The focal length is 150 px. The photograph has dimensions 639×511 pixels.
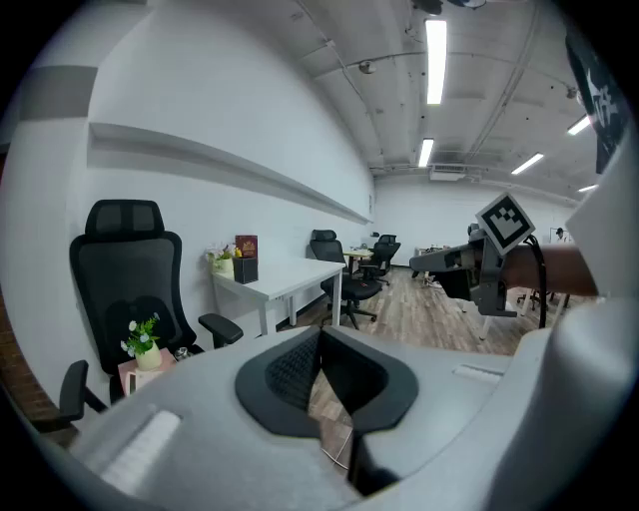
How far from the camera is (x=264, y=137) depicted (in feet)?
3.002

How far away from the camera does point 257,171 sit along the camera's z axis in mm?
1044

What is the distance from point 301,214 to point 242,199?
0.749 meters

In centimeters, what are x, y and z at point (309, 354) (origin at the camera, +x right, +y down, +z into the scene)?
(-0.7, 6.6, 8.8)

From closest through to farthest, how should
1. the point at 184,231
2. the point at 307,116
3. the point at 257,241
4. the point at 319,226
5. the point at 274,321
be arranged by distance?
1. the point at 274,321
2. the point at 184,231
3. the point at 257,241
4. the point at 307,116
5. the point at 319,226

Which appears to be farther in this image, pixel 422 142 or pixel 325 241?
pixel 422 142

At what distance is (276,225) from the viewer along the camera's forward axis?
1341 mm

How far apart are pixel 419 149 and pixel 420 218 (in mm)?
2188

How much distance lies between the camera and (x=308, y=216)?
1.785 m

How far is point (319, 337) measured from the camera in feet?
0.322

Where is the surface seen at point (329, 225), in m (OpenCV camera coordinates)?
(0.162, -0.450, 2.319)

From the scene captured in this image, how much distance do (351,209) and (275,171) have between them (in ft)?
6.499

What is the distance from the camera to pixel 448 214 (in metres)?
3.959

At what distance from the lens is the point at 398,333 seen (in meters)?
1.371

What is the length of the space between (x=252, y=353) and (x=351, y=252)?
222.1 cm

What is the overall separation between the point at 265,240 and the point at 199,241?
54.1 centimetres

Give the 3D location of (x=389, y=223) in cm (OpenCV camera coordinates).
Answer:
(239.5, -105.1, 481.2)

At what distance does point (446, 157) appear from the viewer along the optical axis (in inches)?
120.50

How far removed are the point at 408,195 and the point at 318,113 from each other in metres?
4.268

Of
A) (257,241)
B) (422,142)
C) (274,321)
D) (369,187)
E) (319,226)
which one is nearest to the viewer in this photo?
(274,321)

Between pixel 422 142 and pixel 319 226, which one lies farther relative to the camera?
pixel 422 142

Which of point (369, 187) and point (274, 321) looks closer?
point (274, 321)

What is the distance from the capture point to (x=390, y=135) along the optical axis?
276.0 cm
